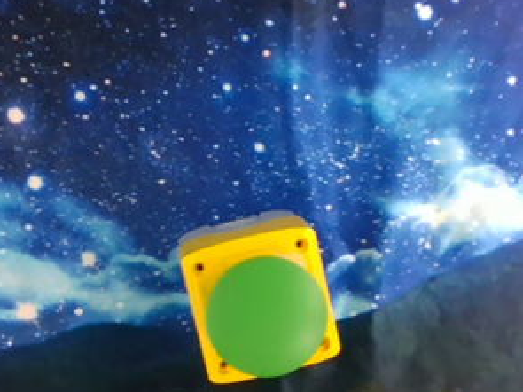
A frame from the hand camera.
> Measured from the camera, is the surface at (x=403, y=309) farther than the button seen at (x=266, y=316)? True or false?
True
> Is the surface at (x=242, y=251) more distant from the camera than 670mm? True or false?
False
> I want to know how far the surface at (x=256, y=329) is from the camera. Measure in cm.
37.5cm
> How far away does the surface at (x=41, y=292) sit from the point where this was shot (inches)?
17.4in
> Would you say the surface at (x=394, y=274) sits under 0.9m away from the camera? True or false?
True
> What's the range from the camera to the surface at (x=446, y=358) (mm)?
477mm
